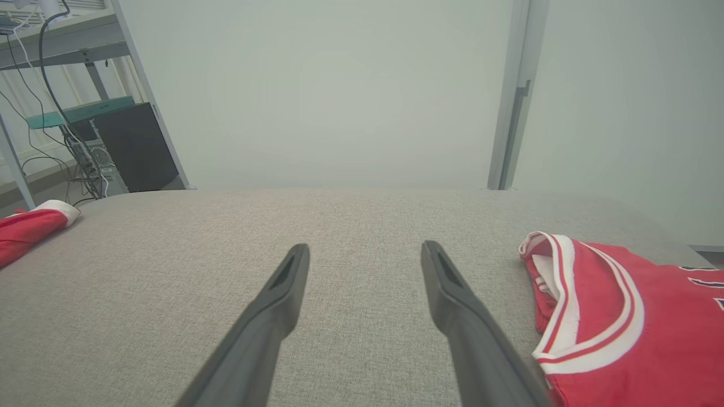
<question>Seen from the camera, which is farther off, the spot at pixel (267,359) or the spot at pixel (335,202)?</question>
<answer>the spot at pixel (335,202)</answer>
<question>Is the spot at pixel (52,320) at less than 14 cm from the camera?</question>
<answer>no</answer>
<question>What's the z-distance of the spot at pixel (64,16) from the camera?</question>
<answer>81.7 cm</answer>
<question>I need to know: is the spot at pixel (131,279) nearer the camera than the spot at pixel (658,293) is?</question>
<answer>no</answer>
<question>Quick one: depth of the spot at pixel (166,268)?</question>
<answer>32.2 cm</answer>
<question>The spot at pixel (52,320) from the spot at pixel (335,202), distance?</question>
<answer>35.4 cm</answer>
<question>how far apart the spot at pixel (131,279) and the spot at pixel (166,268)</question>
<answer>3.8 cm</answer>
